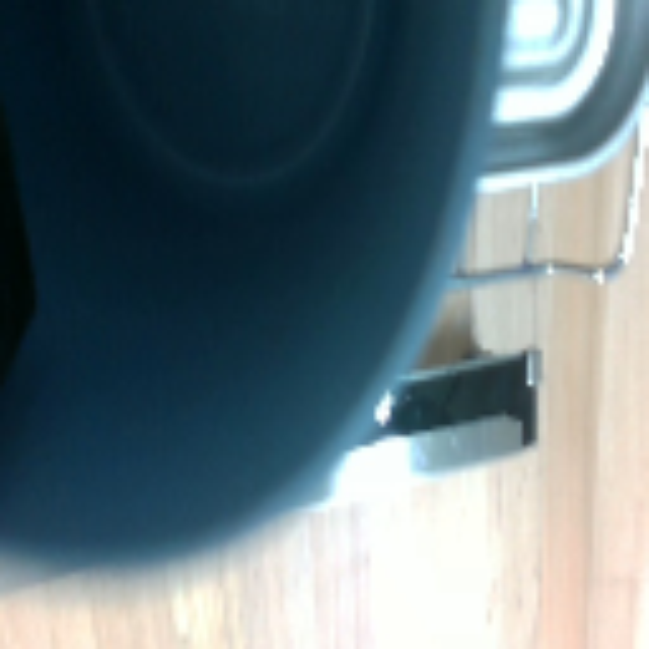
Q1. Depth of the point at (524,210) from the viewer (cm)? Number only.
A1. 29.7

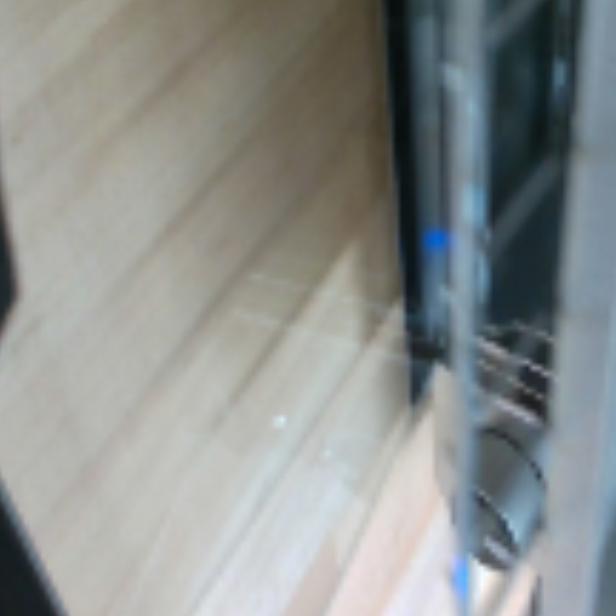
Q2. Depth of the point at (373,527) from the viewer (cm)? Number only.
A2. 32.0

